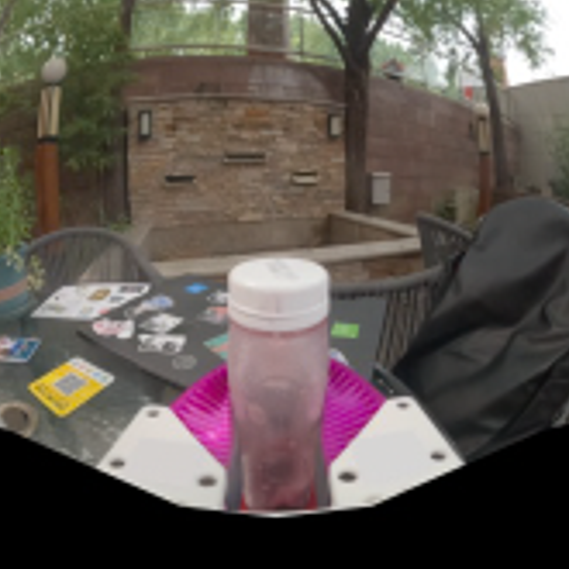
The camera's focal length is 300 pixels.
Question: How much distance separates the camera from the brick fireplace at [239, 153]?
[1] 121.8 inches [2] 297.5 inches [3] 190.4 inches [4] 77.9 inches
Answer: 1

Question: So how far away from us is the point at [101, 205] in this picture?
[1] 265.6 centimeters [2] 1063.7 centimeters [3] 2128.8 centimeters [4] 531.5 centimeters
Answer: 1

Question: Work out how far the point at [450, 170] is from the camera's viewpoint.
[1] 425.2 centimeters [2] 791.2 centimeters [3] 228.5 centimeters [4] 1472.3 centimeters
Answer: 1

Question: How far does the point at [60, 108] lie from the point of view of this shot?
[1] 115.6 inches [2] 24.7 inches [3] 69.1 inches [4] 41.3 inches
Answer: 3

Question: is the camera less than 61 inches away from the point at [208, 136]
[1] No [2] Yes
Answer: 1

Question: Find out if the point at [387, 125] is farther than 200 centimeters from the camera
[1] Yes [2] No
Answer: 1

